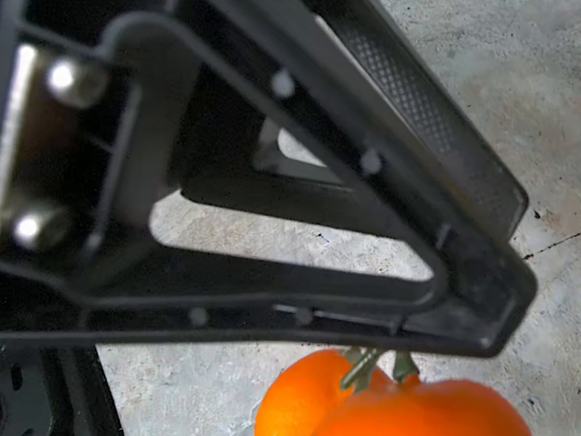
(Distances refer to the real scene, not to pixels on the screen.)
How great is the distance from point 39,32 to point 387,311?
56 millimetres

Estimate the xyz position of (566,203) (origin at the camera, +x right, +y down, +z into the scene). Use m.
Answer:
(0.125, -0.005, 0.225)

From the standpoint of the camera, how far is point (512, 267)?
74 mm

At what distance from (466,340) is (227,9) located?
0.05 metres

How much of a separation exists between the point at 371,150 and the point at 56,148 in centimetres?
4.2

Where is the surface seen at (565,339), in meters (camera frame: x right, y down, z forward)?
(0.112, 0.047, 0.207)

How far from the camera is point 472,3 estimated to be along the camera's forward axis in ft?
0.97

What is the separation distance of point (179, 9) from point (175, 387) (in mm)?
258

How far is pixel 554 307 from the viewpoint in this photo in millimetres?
213

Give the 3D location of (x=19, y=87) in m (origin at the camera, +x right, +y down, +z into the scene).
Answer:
(-0.030, -0.015, 0.072)

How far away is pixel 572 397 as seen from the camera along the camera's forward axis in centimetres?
19.9

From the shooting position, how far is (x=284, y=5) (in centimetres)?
7.1

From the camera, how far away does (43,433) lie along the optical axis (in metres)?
0.32

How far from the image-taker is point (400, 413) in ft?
0.29

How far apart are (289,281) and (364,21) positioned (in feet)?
0.17

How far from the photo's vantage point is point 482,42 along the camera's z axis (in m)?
0.28

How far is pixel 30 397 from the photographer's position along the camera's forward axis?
13.03 inches
